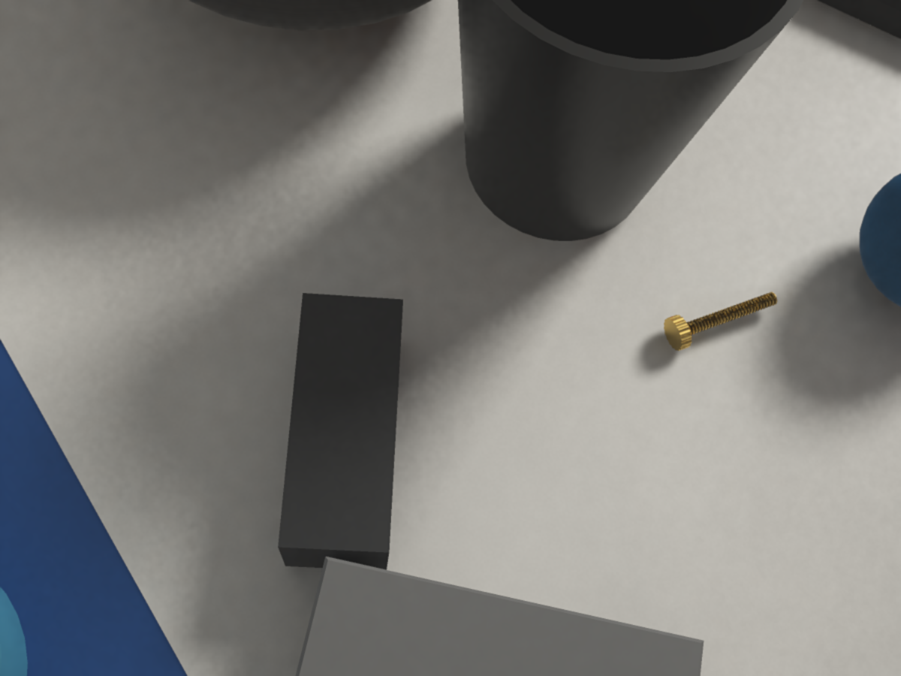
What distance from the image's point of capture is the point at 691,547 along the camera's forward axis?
0.263m

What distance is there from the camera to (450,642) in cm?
22.2

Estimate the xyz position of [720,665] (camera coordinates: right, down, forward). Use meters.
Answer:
(0.067, 0.081, 0.253)

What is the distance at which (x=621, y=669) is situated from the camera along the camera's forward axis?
0.731ft

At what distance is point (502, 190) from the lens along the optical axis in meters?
0.277

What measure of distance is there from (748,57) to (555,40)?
4.1 centimetres

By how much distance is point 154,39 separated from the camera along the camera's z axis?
12.18 inches

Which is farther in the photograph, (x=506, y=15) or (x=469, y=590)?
(x=469, y=590)

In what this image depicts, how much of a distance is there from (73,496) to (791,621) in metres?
0.184

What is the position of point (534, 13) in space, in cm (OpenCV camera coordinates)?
(2.3, -9.0, 28.3)

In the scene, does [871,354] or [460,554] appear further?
[871,354]

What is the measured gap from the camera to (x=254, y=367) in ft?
0.893

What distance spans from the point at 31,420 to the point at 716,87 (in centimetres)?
18.6

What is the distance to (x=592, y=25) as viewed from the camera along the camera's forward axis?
289mm

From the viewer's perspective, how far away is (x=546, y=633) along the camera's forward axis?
0.225m

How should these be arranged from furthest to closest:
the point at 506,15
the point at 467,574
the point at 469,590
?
the point at 467,574 > the point at 469,590 > the point at 506,15

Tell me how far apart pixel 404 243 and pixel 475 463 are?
0.067 metres
